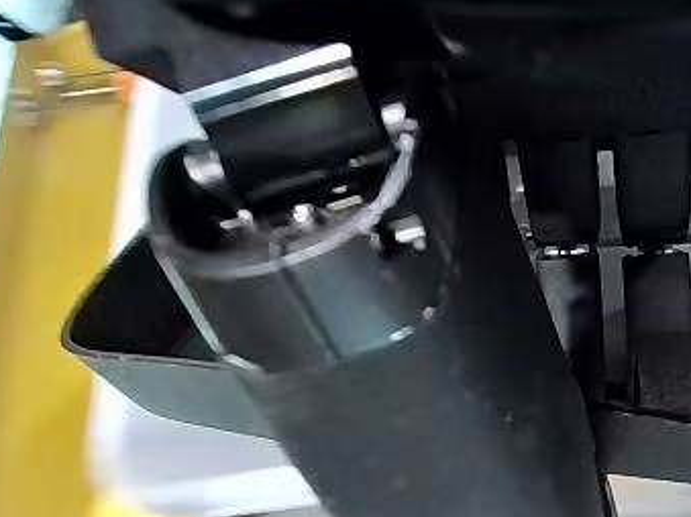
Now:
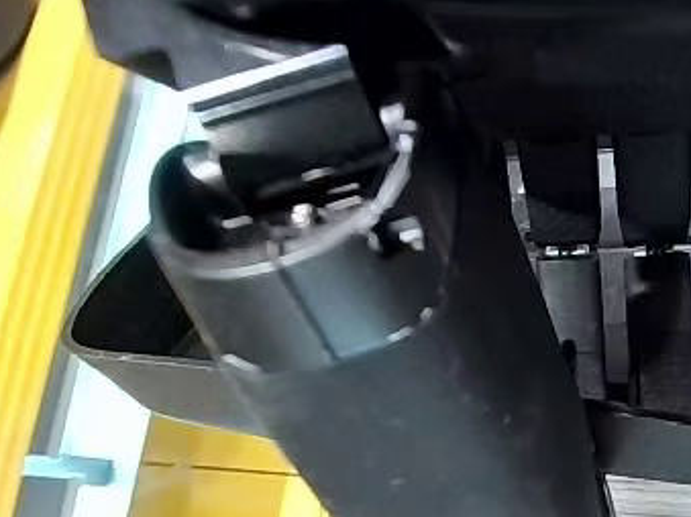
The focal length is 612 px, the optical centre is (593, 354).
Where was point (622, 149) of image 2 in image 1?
on the gripper
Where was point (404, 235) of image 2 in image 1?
on the gripper
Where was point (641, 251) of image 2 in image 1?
moved
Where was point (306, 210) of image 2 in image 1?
on the gripper
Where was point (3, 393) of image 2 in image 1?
out of view
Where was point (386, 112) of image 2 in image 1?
on the gripper
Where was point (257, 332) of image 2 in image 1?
on the gripper
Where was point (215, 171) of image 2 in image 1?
on the gripper
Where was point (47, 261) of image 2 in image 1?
out of view
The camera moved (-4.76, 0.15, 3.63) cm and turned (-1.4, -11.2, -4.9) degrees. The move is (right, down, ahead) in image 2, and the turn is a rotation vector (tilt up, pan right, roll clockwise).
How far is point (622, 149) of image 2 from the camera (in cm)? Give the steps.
Same point in image 1: it moves with the camera, so can't triangulate
Estimated depth ≈ 10.8 cm
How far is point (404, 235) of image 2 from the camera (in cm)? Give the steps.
Same point in image 1: it moves with the camera, so can't triangulate
Estimated depth ≈ 5.1 cm
